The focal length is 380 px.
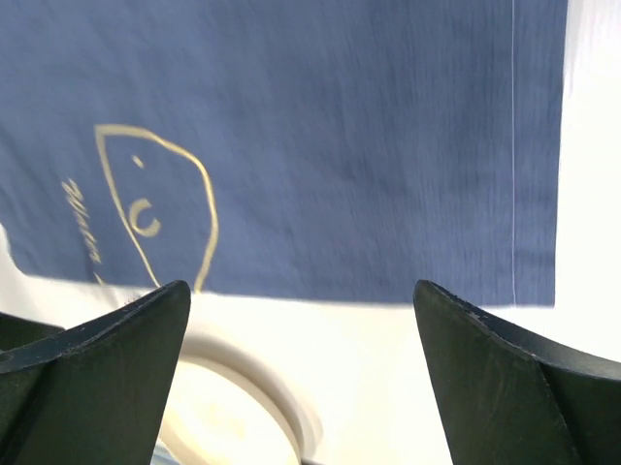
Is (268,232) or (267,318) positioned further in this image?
(267,318)

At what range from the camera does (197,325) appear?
367mm

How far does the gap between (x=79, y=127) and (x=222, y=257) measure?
0.542 ft

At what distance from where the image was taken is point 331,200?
0.820 feet

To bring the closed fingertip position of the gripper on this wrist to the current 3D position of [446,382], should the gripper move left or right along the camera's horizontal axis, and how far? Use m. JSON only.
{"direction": "right", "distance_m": 0.046}

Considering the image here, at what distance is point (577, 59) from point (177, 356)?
0.211 meters

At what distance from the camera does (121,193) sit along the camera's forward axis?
0.330 m

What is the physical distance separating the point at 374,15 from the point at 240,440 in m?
0.418

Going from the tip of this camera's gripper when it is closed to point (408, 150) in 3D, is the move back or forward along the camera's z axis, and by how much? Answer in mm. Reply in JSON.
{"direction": "forward", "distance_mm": 67}

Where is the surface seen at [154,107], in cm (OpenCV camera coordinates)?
(-11.4, -9.4, 27.6)

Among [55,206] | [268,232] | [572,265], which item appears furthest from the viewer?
[55,206]

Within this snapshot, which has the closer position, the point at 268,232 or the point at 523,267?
the point at 523,267

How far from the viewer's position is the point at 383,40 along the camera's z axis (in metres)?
0.198

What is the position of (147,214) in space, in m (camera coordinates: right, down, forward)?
(-0.142, -0.018, 0.328)

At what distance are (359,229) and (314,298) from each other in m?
0.071

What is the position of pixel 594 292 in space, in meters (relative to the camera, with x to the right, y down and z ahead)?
(0.156, 0.031, 0.207)

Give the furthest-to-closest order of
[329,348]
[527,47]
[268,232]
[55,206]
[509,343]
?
[55,206], [329,348], [268,232], [527,47], [509,343]

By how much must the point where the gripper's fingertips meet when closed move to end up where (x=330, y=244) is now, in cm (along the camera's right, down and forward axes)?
(1.8, -1.4, 11.6)

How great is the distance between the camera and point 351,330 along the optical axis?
0.955ft

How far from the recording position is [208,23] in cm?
23.3

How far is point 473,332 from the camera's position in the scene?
9.8 cm

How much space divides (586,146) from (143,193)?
306 mm

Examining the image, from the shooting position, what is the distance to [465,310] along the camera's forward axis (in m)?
0.109

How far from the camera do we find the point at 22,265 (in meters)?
0.455

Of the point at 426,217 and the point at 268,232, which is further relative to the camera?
the point at 268,232

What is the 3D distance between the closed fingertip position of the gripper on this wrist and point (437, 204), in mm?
113

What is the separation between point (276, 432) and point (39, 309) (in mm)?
356
